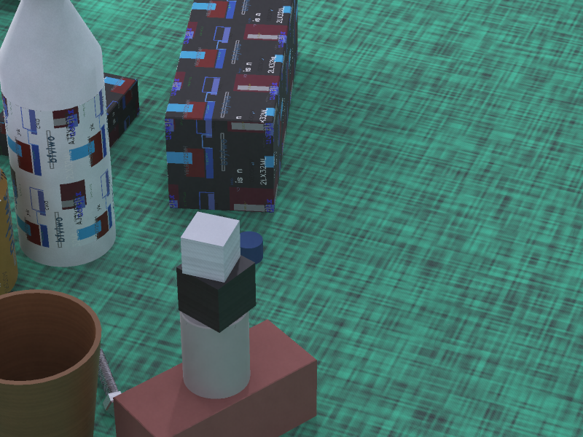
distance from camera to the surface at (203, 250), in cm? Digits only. 93.4
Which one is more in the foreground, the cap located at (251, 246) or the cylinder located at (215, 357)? cylinder
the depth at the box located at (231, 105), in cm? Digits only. 117.0
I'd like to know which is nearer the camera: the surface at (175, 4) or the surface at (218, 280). surface at (218, 280)
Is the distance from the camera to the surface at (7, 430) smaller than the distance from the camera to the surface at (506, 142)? yes
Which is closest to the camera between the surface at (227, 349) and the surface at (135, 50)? surface at (227, 349)
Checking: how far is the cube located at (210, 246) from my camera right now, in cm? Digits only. 93.1
